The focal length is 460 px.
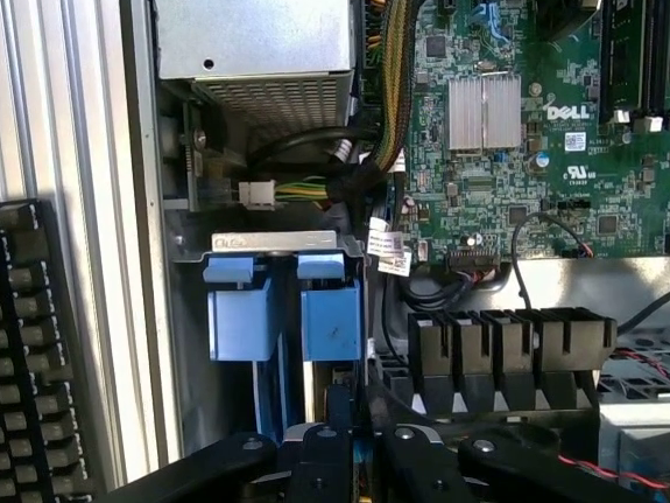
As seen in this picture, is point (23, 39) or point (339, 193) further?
point (23, 39)

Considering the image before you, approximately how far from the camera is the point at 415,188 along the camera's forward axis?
0.300 m

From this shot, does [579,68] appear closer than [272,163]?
No

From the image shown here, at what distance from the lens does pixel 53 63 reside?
31.2cm

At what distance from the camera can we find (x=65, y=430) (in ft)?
1.001

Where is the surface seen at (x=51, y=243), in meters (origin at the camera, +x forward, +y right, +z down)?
(0.309, -0.196, -0.006)

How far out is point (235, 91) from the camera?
0.166m

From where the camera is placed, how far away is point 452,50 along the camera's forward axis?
29.0 cm

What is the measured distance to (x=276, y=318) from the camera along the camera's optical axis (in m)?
0.184

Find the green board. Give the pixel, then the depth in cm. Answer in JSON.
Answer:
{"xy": [531, 113], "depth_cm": 29.5}

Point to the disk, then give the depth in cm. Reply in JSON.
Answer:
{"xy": [332, 325], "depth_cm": 16.7}

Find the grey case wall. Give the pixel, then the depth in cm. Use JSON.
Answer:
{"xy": [156, 266], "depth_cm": 15.1}

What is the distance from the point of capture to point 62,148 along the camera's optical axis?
318mm

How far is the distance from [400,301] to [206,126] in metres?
0.181

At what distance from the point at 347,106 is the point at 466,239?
13.8 centimetres

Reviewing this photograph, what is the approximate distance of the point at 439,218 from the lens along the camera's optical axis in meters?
0.302

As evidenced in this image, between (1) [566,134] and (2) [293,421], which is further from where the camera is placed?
(1) [566,134]

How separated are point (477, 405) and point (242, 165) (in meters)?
0.167

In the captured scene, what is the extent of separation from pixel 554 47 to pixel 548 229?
0.374 feet

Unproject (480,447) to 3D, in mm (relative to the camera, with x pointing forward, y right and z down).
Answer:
(100, 32, 43)
